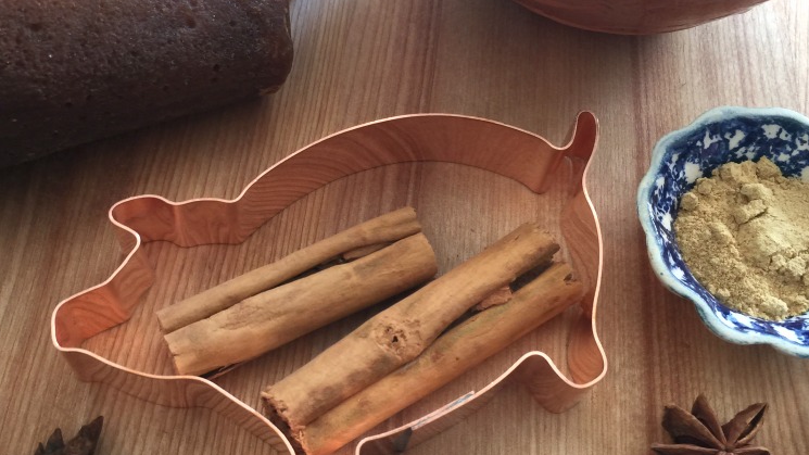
<question>what's the real distance the cinnamon stick @ (403,328) to the copper cookie cutter @ (303,181)
Reply in plain English.</question>
<answer>The cinnamon stick @ (403,328) and the copper cookie cutter @ (303,181) are 4.1 cm apart.</answer>
<question>Give the true size of the copper cookie cutter @ (303,181) along its longest axis. Reply in plain English.</question>
<answer>Tip to tip, the copper cookie cutter @ (303,181) measures about 11.3 cm.</answer>
<question>How long is the cinnamon stick @ (403,328) physically? Reply in plain English.</question>
<answer>Physically, the cinnamon stick @ (403,328) is about 6.4 cm in length.</answer>
